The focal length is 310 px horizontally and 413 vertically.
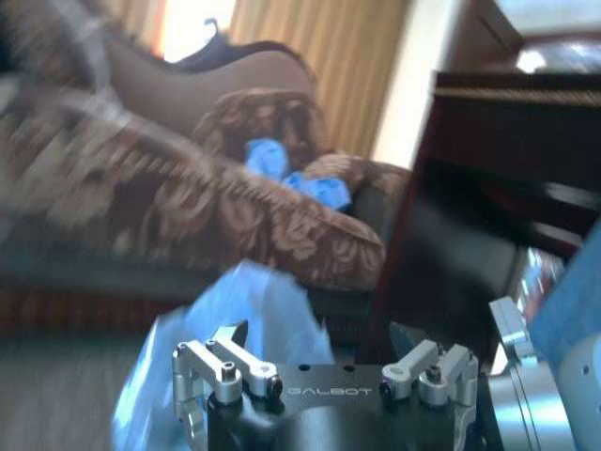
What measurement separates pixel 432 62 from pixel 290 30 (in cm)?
126.4

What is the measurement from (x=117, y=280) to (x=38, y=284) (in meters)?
0.148

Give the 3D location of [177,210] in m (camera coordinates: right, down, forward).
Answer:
(-0.299, -0.031, 0.719)

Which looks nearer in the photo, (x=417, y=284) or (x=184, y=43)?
(x=417, y=284)

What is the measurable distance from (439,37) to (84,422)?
3029mm

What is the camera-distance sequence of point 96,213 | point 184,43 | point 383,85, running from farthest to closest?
point 383,85, point 184,43, point 96,213

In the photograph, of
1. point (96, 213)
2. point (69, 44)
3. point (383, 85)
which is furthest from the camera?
point (383, 85)

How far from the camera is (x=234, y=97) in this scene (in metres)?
1.466

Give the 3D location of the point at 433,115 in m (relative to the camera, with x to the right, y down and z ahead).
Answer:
(0.333, -0.221, 0.793)

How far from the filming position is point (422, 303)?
0.843 m

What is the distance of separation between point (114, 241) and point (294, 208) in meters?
0.498

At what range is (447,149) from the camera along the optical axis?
75.9cm

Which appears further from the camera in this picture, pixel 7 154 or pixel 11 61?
pixel 11 61

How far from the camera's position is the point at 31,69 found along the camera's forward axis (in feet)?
2.045

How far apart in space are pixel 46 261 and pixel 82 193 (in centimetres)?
16.5

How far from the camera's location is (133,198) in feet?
2.151

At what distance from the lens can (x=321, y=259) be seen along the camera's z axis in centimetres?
104.9

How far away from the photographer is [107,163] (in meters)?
0.621

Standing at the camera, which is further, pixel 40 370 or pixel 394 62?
pixel 394 62

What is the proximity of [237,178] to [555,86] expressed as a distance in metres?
0.736

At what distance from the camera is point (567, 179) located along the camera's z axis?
582mm

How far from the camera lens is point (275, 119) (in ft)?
5.314

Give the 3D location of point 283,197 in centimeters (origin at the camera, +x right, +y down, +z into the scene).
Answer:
(-6.8, -7.1, 95.1)
